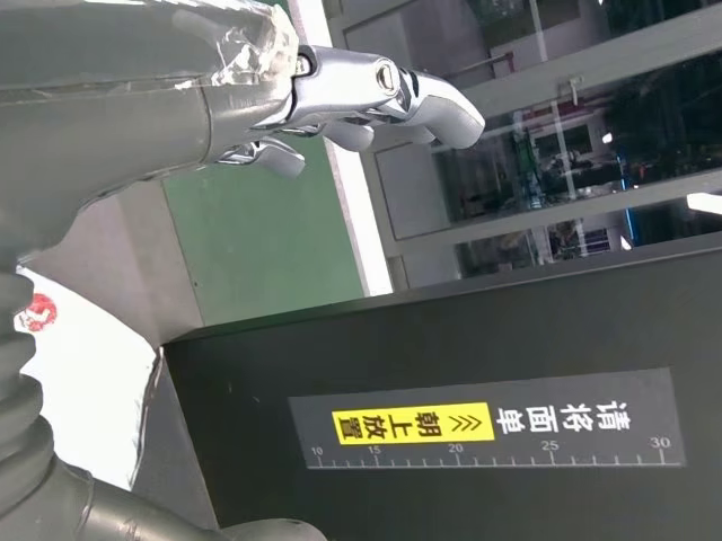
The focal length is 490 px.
Width of the yellow label at (440, 423) please. (Unit: cm)
Answer:
2.1
How far does the camera sit from the yellow label at (440, 423), in cm?
Answer:
26.7
